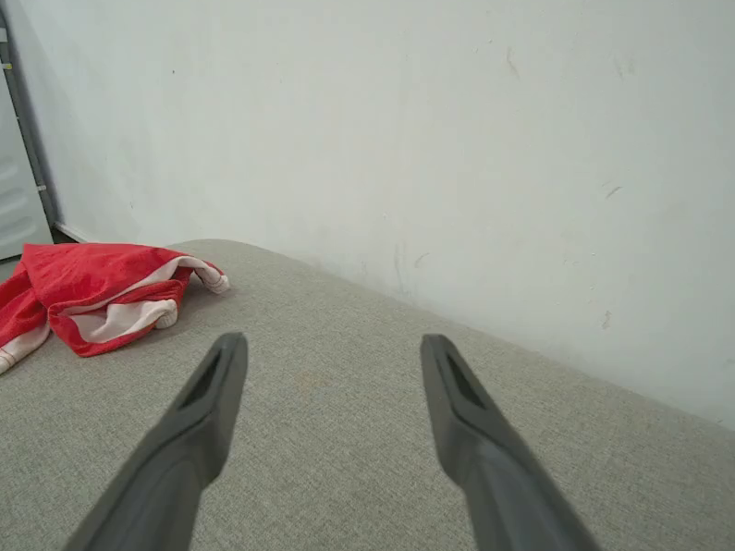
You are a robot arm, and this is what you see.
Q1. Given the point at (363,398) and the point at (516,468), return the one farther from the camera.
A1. The point at (363,398).

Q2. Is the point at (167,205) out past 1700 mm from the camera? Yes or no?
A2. No.

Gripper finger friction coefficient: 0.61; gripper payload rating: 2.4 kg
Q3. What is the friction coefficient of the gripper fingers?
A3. The friction coefficient of the gripper fingers is 0.61.

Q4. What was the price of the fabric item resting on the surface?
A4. The photo cannot show its price.

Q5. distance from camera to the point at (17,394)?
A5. 305 mm.

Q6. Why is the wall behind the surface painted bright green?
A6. It is not green; it is white.

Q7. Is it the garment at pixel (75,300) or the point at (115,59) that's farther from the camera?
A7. The point at (115,59).

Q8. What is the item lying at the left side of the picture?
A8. It is a crumpled piece of red and white fabric, possibly a garment.

